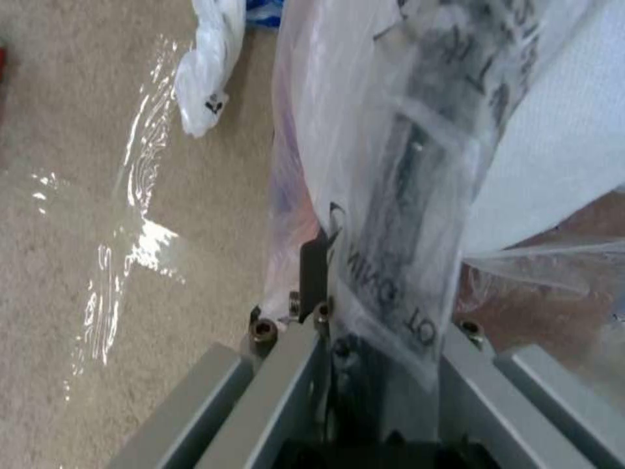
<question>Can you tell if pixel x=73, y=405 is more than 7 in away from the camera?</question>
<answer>yes</answer>
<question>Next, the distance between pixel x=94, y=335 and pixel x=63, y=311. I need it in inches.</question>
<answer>1.6 in</answer>
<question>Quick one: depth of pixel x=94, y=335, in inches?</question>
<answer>15.7 in</answer>
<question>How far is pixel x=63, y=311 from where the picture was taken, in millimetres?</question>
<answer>392 mm</answer>
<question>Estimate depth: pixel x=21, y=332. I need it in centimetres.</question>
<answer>38.8 cm</answer>
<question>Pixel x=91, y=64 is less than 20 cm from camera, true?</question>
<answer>no</answer>
